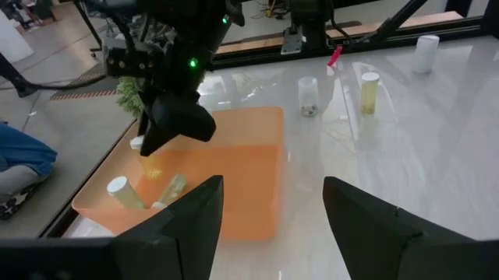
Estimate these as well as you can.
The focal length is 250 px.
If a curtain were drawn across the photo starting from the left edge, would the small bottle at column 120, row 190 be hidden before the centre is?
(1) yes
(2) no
1
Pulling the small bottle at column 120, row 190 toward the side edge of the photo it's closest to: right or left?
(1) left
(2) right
1
